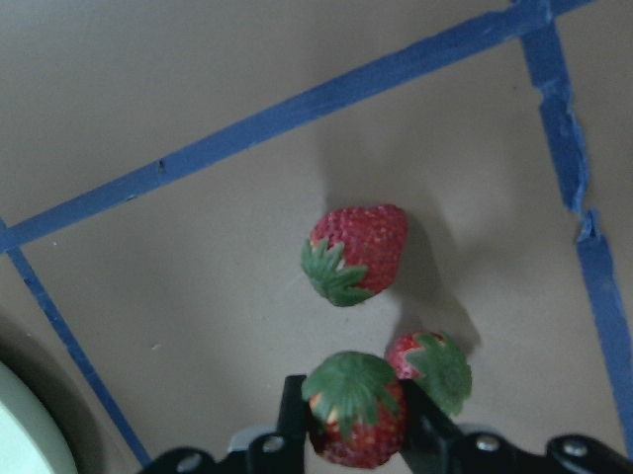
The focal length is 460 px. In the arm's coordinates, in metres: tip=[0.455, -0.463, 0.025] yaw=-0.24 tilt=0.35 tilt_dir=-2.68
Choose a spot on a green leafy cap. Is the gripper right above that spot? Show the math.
Green leafy cap: at (350, 380)
Going straight down, the gripper lands at: (352, 403)
Error right in the image ≈ 0.003 m
Error up in the image ≈ 0.021 m
Image right, in the arm's axes = (cos(yaw), sin(yaw)) = (cos(-0.24), sin(-0.24)) = (0.971, -0.238)
Image up, in the arm's axes = (-sin(yaw), cos(yaw)) = (0.238, 0.971)
Move = error right × image right + error up × image up = 0.003 × (0.971, -0.238) + 0.021 × (0.238, 0.971) = (0.008, 0.020) m
Goal = tip + move = (0.455, -0.463) + (0.008, 0.020) = (0.463, -0.443) m
Length of the move = √(0.008² + 0.020²) = 0.022 m
Lined up (within 0.02 m)? 0.022 ≥ 0.02, so no
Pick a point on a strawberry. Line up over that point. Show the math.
Strawberry: at (352, 249)
Going straight down, the gripper lands at: (352, 403)
Error right in the image ≈ -0.002 m
Error up in the image ≈ 0.054 m
Image right, in the arm's axes = (cos(yaw), sin(yaw)) = (cos(-0.24), sin(-0.24)) = (0.971, -0.238)
Image up, in the arm's axes = (-sin(yaw), cos(yaw)) = (0.238, 0.971)
Move = error right × image right + error up × image up = -0.002 × (0.971, -0.238) + 0.054 × (0.238, 0.971) = (0.011, 0.053) m
Goal = tip + move = (0.455, -0.463) + (0.011, 0.053) = (0.466, -0.410) m
Length of the move = √(0.011² + 0.053²) = 0.054 m
Lined up before the move (within 0.02 m)? 0.054 ≥ 0.02, so no
